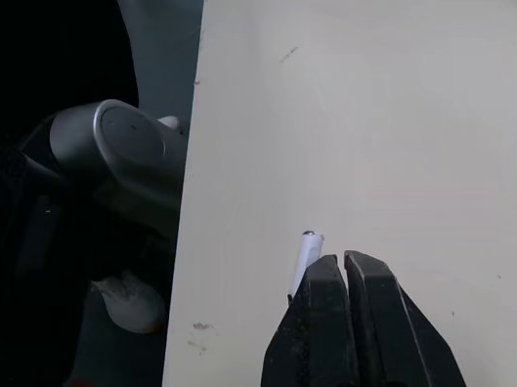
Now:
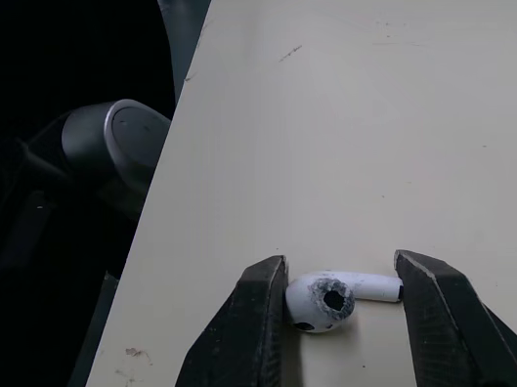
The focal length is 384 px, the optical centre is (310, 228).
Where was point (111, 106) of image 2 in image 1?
[97, 107]
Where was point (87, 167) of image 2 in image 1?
[80, 169]
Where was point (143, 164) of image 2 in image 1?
[135, 164]
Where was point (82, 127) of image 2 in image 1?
[70, 130]
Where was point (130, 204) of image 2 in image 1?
[124, 203]
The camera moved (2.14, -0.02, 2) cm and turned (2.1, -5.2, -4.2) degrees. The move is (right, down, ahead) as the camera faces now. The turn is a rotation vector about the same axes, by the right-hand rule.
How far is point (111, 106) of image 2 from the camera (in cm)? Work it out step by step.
In image 1: (97, 107)
Lens distortion: small
Without the rotation = (97, 107) rotated by (-2.1, 5.2, 4.2) degrees = (151, 114)
Shift in x = 151 - 111 = 40 px
Pixels from centre = 151 - 310 = -159 px
Depth = (focal length * move right - pixels from centre * move ahead) / shift = (384 * 2.14 - (-159) * 2) / 40 = (821.76 - (-318)) / 40 = 1139.76 / 40 = 28.5 cm
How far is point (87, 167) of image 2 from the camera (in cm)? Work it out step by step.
In image 1: (80, 169)
Lens distortion: small
Without the rotation = (80, 169) rotated by (-2.1, 5.2, 4.2) degrees = (130, 171)
Shift in x = 130 - 87 = 43 px
Pixels from centre = 130 - 310 = -180 px
Depth = (focal length * move right - pixels from centre * move ahead) / shift = (384 * 2.14 - (-180) * 2) / 43 = (821.76 - (-360)) / 43 = 1181.76 / 43 = 27.5 cm
